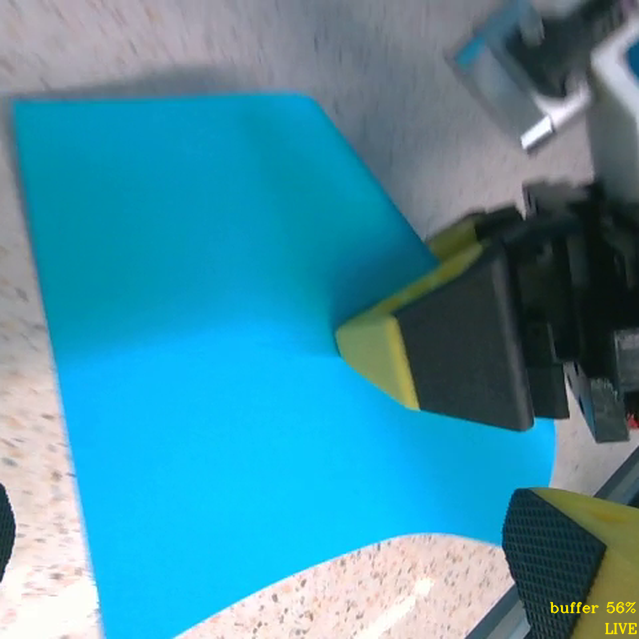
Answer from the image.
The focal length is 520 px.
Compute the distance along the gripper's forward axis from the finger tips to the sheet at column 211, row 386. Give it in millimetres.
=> 97 millimetres.
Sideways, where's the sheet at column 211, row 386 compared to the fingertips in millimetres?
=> 18 millimetres left.
